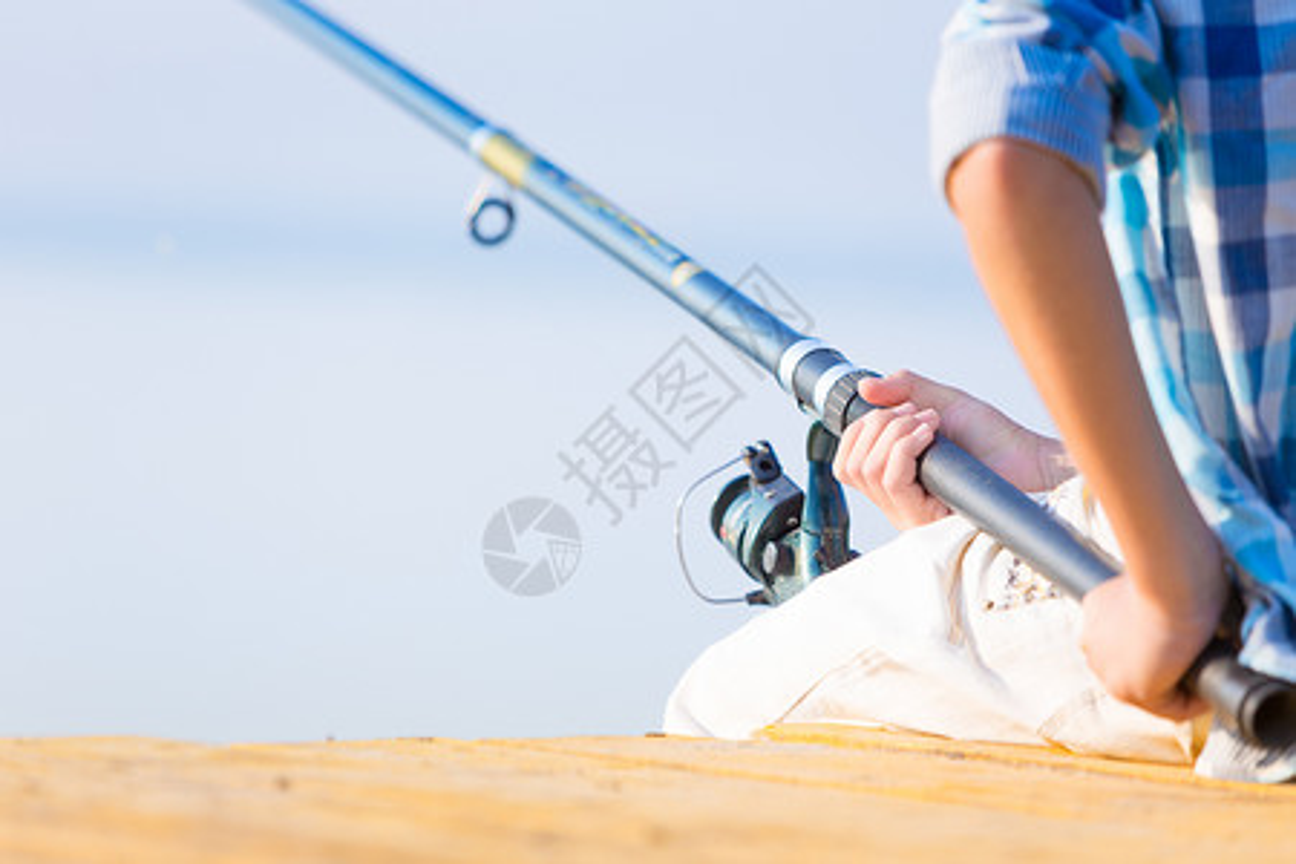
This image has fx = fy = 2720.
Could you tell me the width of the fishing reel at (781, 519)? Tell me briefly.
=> Somewhere near 0.1 meters.
